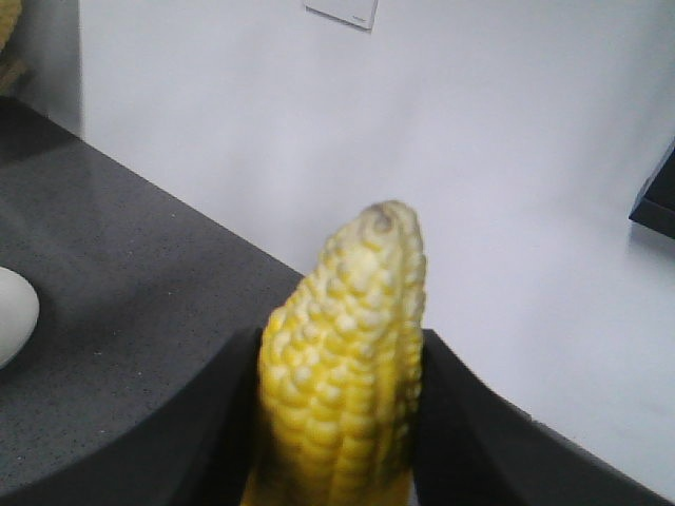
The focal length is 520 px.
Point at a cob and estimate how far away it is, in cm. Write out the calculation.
Location: (341, 366)
Edges: (261, 347), (420, 363)
Apparent size = sqrt((420 - 261)^2 + (363 - 347)^2) = 160 px
Real size: about 3.1 cm
Distance from the camera = focal length * real size / apparent size = 520 * 3.1 / 160 = 10.1 cm
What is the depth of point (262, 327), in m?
0.671
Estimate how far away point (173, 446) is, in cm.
7.0
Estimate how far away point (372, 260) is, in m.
0.097
